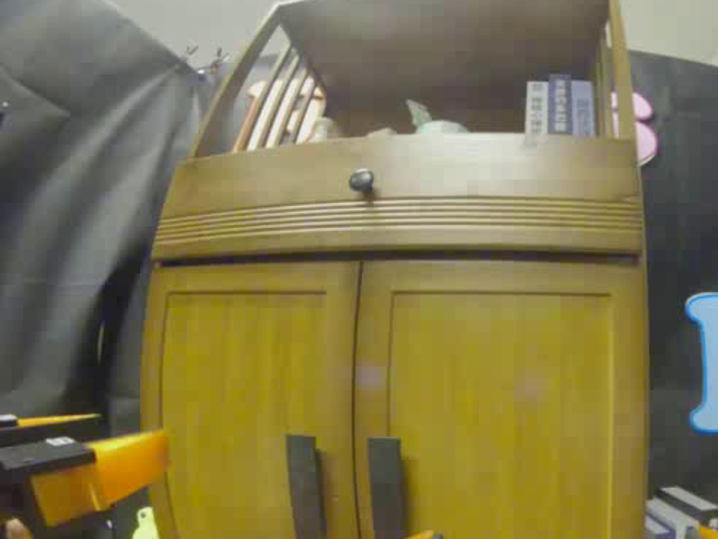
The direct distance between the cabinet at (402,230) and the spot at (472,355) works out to 6 inches.
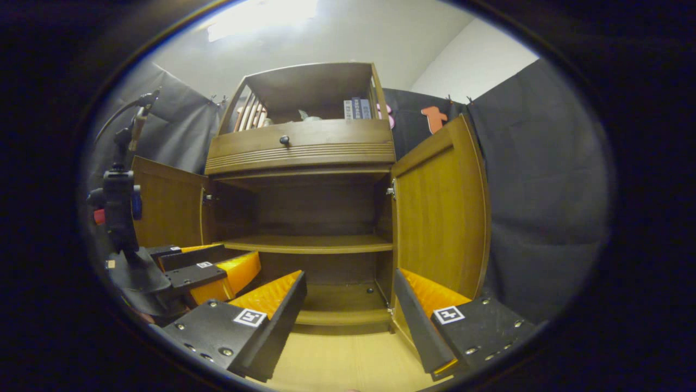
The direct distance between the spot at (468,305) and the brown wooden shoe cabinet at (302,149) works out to 19 inches.
